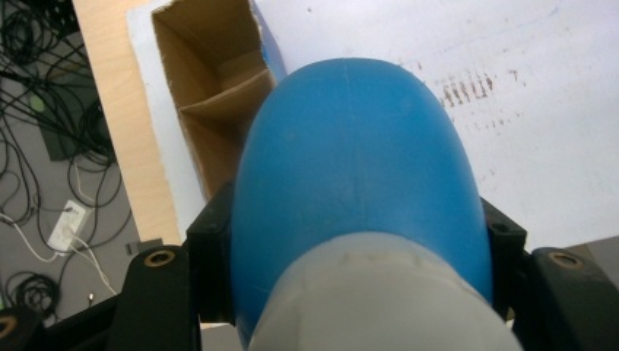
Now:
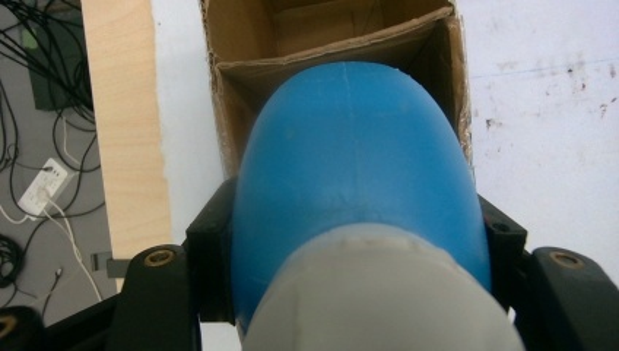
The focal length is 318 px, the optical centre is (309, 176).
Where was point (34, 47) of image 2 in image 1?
[42, 109]
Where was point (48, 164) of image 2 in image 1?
[68, 205]
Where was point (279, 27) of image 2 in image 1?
[221, 74]
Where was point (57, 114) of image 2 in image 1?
[69, 162]
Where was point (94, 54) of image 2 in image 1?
[108, 110]
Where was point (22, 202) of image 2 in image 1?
[51, 242]
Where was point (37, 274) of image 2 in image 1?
[72, 302]
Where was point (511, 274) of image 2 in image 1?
on the gripper
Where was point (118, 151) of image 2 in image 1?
[134, 170]
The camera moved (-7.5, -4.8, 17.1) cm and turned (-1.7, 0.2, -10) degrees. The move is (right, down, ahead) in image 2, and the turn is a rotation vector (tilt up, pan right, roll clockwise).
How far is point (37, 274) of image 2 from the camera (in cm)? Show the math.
Match in image 1: (72, 302)
Lens distortion: small
Without the rotation = (72, 302) rotated by (1.7, -0.2, 10) degrees = (55, 249)
Disparity in y = 249 - 274 = -25 px
Pixels from centre = 249 - 176 = 73 px
Depth = (focal length * move down - pixels from centre * move ahead) / disparity = (318 * (-4.8) - 73 * 17.1) / (-25) = (-1526.4 - 1248.3) / (-25) = -2774.7 / (-25) = 111.0 cm
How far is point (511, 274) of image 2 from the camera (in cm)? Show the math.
Match in image 1: it moves with the camera, so can't triangulate
Depth ~ 7.6 cm
